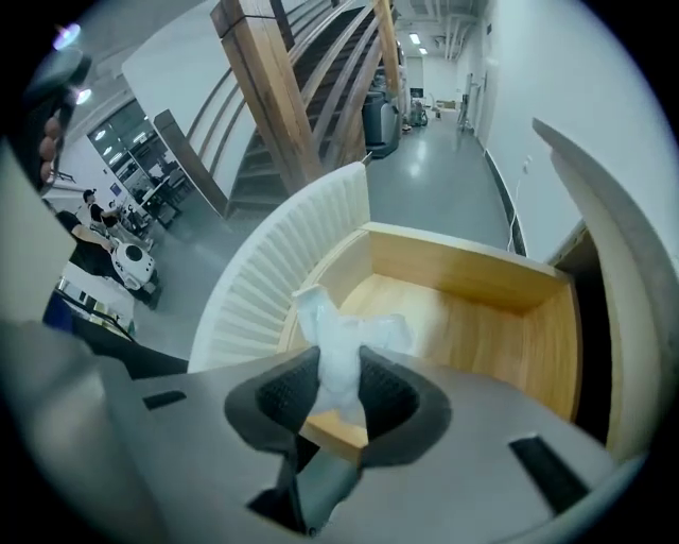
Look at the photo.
> Am I right that the point at (413,215) is closer to the camera than the crumpled white wad at (336,337), or not? Write 1 for yes and 0 for no.
0
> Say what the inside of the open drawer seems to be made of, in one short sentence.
It seems to be made of light-coloured wood.
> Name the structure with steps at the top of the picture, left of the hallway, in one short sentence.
It is a staircase with wooden posts and railings.
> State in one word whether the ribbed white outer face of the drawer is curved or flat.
Curved
